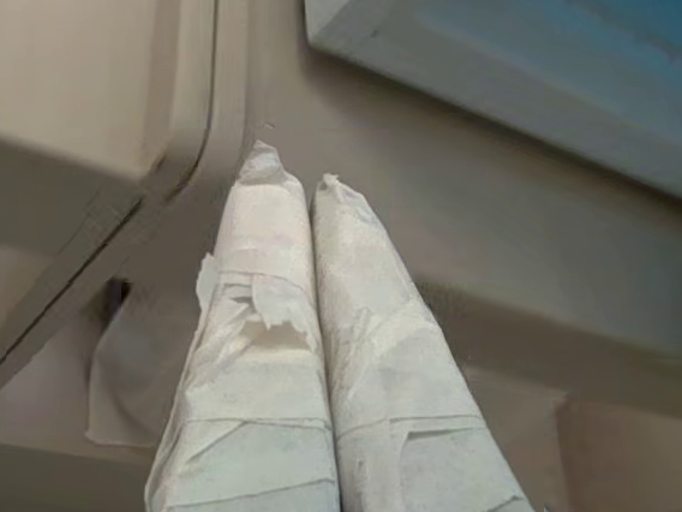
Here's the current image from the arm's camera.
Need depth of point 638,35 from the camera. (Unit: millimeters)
472 mm

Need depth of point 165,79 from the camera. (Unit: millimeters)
295 mm

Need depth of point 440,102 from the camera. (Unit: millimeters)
421 mm

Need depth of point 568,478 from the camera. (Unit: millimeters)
1142 mm

